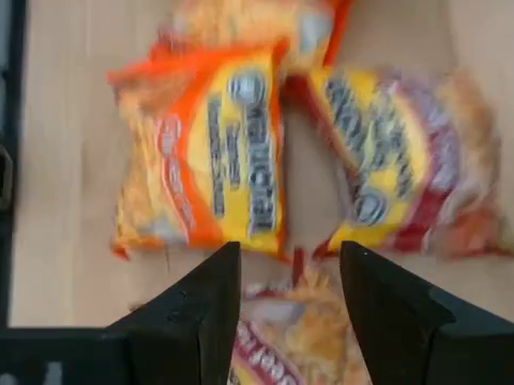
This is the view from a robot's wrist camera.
Should the gripper move right or left so that it ends up closer to the dark red packet at (409, 160)? right
From the camera's view, does the orange packet at (207, 150) sit left or right of the gripper? left
As seen in this image, should the gripper go up or down to move toward the dark red packet at (409, 160)? up
